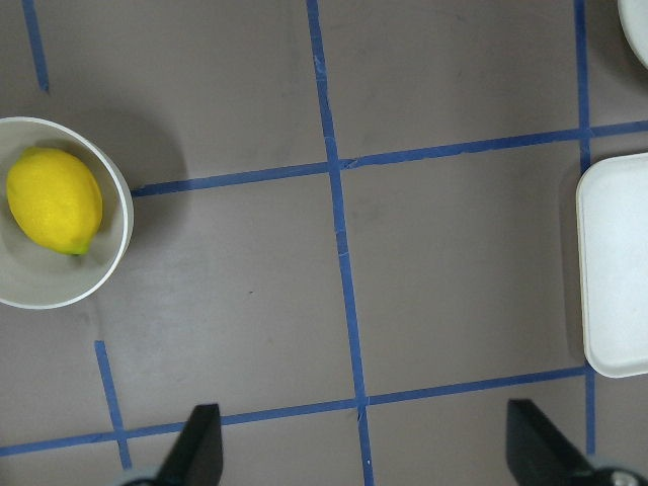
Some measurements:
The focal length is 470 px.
Would the bowl at (38, 277) remain out ahead of the end effector after it moves 50 cm forward? (yes/no)
Answer: No.
What left-right and up-down translation of the end effector aligns it with the bowl at (38, 277), leaving depth alone? Round it.
Answer: Left: 26 cm, up: 0 cm.
